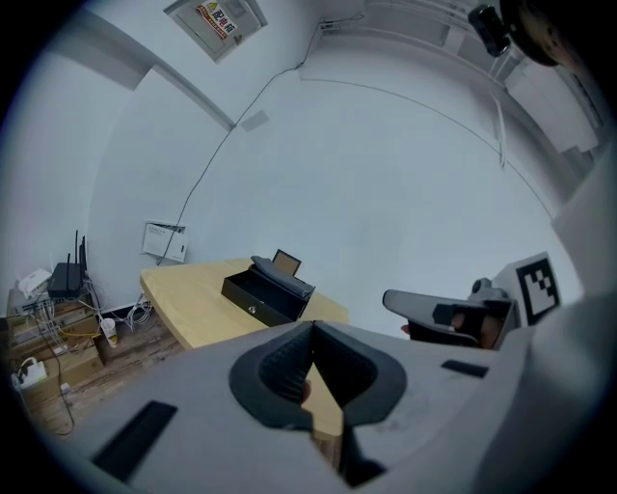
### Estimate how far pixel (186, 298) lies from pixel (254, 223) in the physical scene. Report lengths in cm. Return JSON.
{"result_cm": 59.9}

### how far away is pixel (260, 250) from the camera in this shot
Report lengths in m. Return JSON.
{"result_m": 0.821}

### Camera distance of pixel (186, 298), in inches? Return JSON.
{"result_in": 11.6}

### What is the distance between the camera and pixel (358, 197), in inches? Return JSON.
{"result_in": 27.6}

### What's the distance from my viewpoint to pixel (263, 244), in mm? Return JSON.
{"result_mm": 817}

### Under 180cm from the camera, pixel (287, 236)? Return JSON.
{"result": true}

